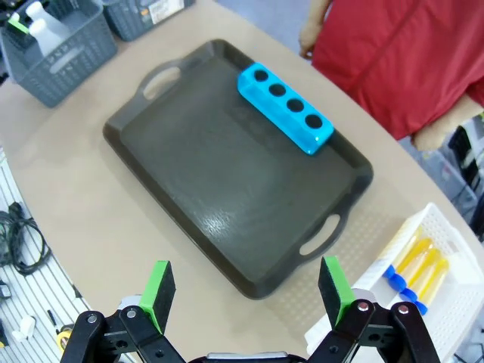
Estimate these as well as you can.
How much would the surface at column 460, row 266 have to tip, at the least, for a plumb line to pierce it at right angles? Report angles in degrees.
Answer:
78
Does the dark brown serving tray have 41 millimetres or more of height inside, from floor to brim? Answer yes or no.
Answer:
no
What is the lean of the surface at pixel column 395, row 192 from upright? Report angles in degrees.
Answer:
90
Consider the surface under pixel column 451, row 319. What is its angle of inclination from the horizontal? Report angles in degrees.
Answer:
87
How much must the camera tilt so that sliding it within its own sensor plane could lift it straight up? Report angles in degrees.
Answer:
75
